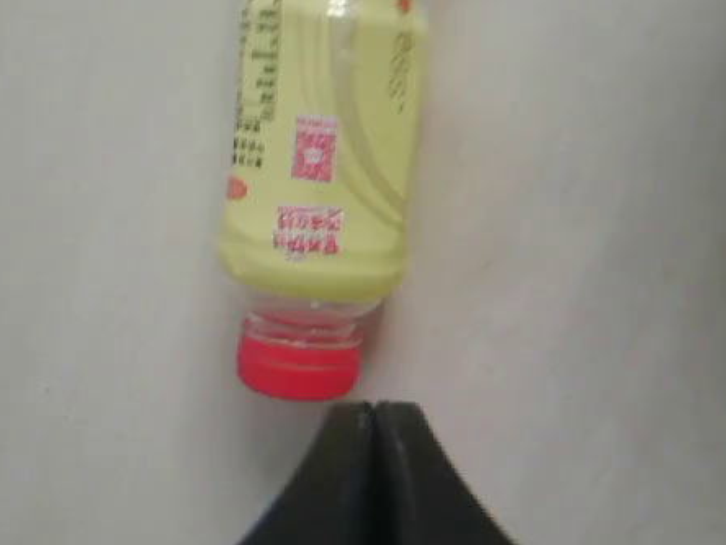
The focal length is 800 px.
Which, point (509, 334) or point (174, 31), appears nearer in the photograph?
point (509, 334)

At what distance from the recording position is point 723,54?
9.52 inches

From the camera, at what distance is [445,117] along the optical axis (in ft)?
0.904

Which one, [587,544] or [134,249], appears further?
[134,249]

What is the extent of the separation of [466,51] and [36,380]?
0.753 ft

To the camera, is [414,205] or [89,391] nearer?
[414,205]

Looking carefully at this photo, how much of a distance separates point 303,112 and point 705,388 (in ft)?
0.495

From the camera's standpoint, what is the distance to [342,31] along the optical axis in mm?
226

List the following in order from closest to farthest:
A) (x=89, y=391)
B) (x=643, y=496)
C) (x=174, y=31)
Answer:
(x=643, y=496) → (x=174, y=31) → (x=89, y=391)

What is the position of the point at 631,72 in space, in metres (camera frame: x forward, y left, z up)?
(0.252, -0.085, 0.063)

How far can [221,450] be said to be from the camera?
1.057ft

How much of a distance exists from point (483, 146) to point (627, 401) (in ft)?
0.316

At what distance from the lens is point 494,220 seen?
0.273 m

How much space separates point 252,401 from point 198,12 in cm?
15.2

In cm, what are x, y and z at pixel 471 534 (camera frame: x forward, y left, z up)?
(8.2, -1.1, -2.6)

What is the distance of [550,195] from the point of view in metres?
0.265

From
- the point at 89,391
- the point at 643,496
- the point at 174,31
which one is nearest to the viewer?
the point at 643,496

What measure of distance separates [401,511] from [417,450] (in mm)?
14

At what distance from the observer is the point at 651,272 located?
10.06 inches

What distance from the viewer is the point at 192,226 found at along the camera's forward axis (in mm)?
318

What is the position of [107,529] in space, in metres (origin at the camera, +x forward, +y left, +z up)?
(0.347, 0.108, -0.108)

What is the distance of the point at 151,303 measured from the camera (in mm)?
328

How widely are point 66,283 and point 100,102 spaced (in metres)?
0.078
